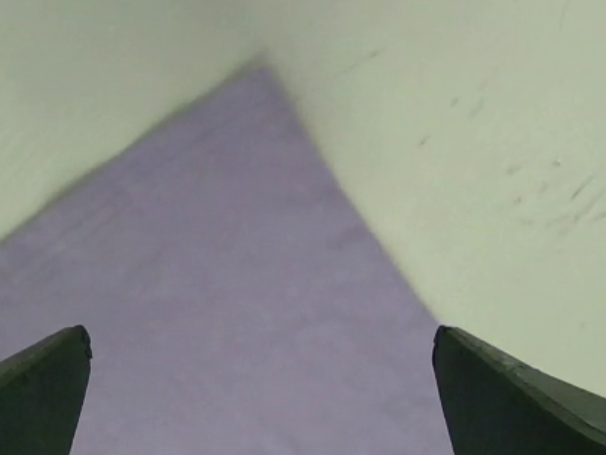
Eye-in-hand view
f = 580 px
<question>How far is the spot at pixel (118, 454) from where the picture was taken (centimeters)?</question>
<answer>around 29.2 centimeters</answer>
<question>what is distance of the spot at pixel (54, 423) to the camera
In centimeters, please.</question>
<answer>around 11.8 centimeters</answer>
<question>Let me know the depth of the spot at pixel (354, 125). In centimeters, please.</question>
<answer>around 26.4 centimeters</answer>
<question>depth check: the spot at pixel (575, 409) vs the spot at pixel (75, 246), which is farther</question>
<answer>the spot at pixel (75, 246)</answer>
